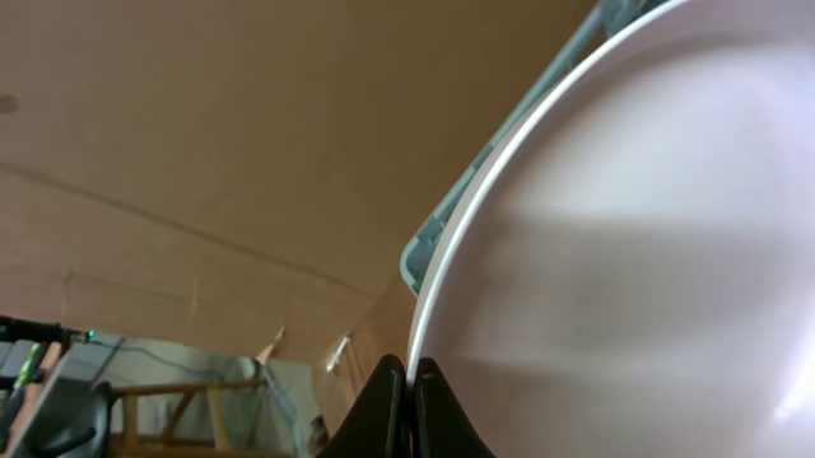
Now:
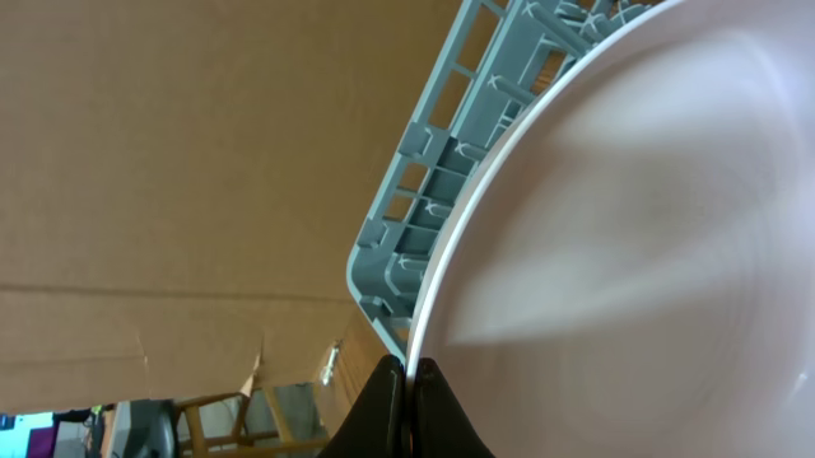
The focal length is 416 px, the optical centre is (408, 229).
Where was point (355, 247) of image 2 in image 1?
[415, 239]
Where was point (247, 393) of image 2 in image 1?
[262, 361]
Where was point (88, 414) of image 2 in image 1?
[12, 383]
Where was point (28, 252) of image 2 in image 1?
[147, 178]
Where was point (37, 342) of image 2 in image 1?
[117, 262]
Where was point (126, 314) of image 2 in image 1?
[196, 256]
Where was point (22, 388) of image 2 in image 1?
[86, 303]
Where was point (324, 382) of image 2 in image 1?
[327, 369]
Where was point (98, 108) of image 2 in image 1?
[249, 72]
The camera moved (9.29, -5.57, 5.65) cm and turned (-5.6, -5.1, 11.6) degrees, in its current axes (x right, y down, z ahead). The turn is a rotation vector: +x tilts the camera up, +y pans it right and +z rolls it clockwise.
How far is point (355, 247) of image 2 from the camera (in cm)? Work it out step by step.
Match in image 1: (415, 239)
Lens distortion: small
Corrected for the turn = (415, 239) rotated by (5.6, 5.1, -11.6) degrees = (450, 193)
Parallax in x = 450 - 355 = 95 px
Pixels from centre = 450 - 408 = 42 px
Depth = (focal length * move right - pixels from centre * move ahead) / parallax = (416 * 9.29 - 42 * 5.65) / 95 = (3864.64 - 237.3) / 95 = 3627.34 / 95 = 38.2 cm
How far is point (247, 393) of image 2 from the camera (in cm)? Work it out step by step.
Match in image 1: (262, 361)
Lens distortion: small
Corrected for the turn = (262, 361) rotated by (5.6, 5.1, -11.6) degrees = (329, 337)
Parallax in x = 329 - 247 = 82 px
Pixels from centre = 329 - 408 = -79 px
Depth = (focal length * move right - pixels from centre * move ahead) / parallax = (416 * 9.29 - (-79) * 5.65) / 82 = (3864.64 - (-446.35)) / 82 = 4310.99 / 82 = 52.6 cm
